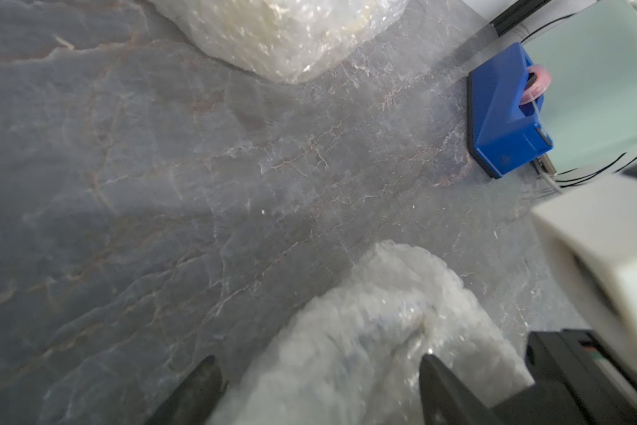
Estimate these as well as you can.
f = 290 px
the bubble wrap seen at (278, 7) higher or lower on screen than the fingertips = Higher
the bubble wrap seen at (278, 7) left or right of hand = Left
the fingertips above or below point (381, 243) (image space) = Below
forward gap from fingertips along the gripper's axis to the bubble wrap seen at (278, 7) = 6 centimetres
